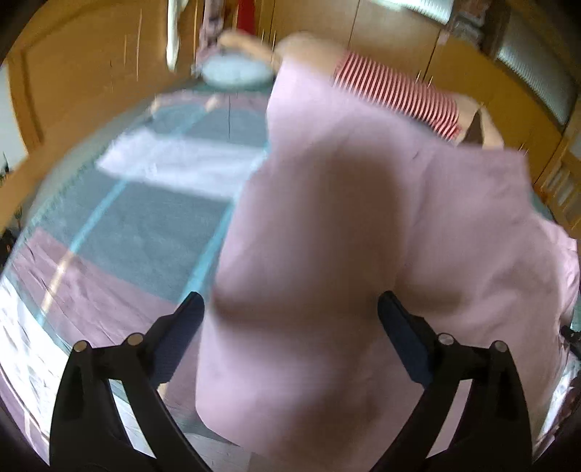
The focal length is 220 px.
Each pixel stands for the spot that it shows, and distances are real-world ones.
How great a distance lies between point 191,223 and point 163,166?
142 millimetres

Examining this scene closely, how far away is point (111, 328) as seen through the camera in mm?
160

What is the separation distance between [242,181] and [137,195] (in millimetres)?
165

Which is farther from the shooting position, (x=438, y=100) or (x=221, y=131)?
(x=438, y=100)

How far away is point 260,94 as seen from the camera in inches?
22.13

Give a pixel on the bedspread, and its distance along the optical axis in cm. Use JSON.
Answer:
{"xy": [119, 232], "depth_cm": 22.9}

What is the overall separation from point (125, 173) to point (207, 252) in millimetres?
233

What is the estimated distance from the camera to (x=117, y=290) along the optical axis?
185 mm

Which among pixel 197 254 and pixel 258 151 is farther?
pixel 258 151

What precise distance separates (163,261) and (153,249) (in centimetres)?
2.3

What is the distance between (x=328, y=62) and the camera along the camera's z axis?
62.1cm

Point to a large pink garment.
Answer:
(363, 254)

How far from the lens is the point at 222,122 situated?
0.424 meters

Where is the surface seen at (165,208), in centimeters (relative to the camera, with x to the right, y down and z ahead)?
(-16.8, -3.1, 26.5)

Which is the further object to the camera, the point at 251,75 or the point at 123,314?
the point at 251,75

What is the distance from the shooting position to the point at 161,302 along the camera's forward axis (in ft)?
0.628

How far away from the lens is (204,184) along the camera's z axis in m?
0.303

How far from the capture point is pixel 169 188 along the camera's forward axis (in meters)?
0.288

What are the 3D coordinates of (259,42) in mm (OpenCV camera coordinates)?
(-117, -723, 620)
